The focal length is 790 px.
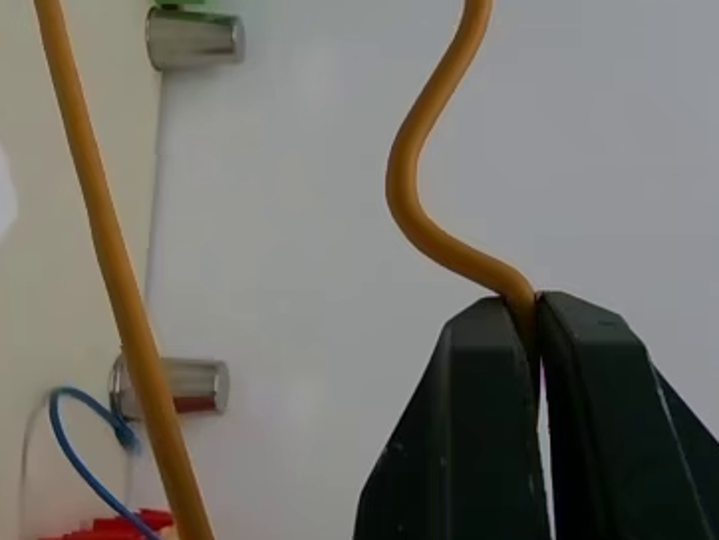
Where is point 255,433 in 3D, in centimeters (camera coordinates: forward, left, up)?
(69.4, 8.8, -14.1)

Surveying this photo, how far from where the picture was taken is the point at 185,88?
75.3 cm

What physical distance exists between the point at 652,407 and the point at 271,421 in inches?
25.43

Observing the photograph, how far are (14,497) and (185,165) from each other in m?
0.340

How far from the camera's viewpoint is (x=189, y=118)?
74.9 cm

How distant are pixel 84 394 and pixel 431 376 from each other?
1.825 ft

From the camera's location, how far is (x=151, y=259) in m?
0.727

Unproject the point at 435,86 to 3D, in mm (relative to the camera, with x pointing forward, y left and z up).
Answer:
(119, -12, 28)

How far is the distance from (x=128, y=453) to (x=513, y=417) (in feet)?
2.166

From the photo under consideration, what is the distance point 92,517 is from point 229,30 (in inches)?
16.50

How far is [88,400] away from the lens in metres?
0.596

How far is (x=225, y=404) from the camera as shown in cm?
68.4

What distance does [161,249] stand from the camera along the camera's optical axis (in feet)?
2.390

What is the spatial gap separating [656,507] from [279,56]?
73.6 cm

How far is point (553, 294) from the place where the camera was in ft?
0.303

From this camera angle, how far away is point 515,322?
0.095 m

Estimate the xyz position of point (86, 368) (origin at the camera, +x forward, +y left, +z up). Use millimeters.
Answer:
(593, 196, -71)

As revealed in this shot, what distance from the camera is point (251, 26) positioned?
0.759m
